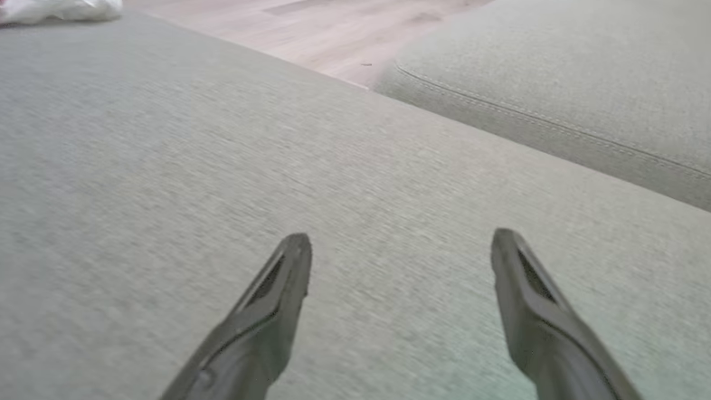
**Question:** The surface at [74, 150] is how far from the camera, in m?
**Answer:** ~0.201 meters

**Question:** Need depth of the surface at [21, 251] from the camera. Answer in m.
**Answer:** ~0.151 meters

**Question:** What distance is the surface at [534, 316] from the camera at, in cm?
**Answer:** ~7.9 centimeters

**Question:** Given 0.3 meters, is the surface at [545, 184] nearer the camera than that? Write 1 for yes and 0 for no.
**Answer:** 1

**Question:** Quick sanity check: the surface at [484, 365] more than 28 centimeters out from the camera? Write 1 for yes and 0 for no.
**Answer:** 0

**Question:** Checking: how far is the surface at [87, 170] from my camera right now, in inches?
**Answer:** ~7.4 inches

